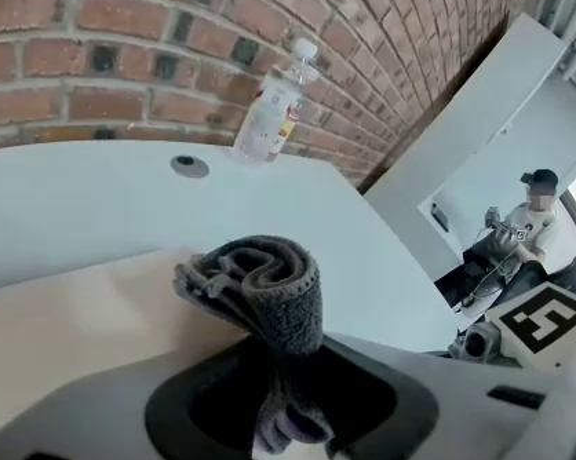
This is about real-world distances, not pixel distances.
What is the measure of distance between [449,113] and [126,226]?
4.001ft

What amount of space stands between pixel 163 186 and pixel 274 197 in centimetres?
17.8

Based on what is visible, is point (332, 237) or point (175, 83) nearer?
point (175, 83)

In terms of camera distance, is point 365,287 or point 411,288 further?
point 411,288

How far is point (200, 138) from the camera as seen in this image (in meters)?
0.357

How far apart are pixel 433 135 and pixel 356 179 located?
444mm

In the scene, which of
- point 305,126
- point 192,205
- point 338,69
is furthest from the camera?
point 305,126

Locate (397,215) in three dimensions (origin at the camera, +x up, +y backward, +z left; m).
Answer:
(0.078, -1.026, -0.578)

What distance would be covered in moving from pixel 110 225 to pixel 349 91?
1.918 feet

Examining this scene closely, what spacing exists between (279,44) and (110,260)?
39.9cm

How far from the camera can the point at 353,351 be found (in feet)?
0.243

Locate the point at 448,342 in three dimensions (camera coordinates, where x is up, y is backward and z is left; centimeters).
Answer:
(-24.7, -35.9, -35.5)

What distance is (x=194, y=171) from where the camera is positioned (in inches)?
11.52

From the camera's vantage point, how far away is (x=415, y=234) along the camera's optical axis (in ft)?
3.238

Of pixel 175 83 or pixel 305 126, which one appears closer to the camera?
pixel 175 83

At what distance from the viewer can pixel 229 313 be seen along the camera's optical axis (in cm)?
8.3

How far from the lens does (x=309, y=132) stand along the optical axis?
1.759ft

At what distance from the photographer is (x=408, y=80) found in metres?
0.570

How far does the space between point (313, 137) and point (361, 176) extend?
60.8 cm

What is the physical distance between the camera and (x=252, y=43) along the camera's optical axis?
264mm

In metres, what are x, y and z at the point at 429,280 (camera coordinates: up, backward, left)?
(-0.136, -0.495, -0.384)

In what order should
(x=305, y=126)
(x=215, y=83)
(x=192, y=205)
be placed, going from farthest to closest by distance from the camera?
(x=305, y=126)
(x=215, y=83)
(x=192, y=205)

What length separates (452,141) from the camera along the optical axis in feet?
2.572
